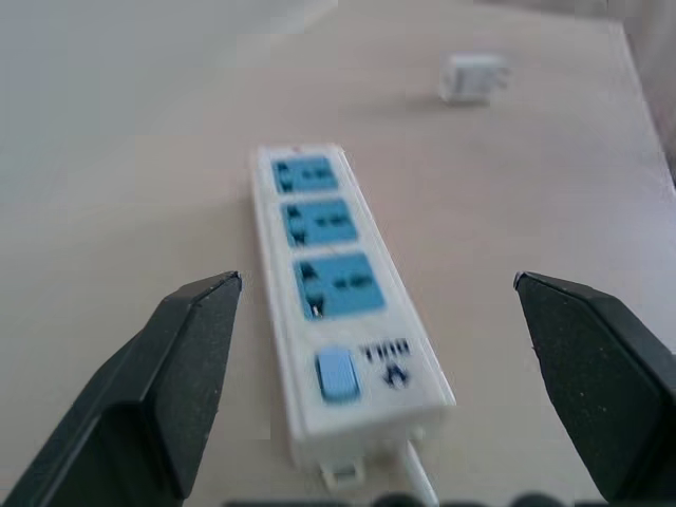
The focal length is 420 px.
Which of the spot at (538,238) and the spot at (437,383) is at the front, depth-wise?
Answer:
The spot at (437,383)
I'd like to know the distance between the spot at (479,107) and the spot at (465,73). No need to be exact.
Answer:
Approximately 4 centimeters
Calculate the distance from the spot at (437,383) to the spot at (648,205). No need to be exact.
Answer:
Approximately 25 centimeters
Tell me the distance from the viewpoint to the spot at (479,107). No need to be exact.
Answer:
Approximately 39 centimeters
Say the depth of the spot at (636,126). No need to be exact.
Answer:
Approximately 38 centimeters
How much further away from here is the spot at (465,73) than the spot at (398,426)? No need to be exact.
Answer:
Approximately 21 centimeters
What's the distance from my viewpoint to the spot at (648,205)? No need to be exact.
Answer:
Approximately 29 centimeters
